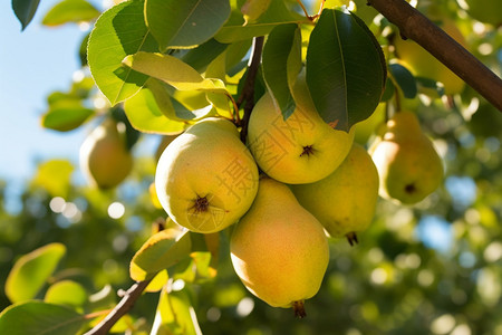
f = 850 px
Actual length of the green leaf located at (344, 69), please. (Unit: centimetres) Roughly is fine. Digits only.
8
Actual length of the pear located at (279, 248), please. (Unit: centimetres) Roughly is fine. Digits only.
9
How wide does the hand have to open to take the pear located at (279, 248) (centimetres)? Roughly is fine. Digits only.
6
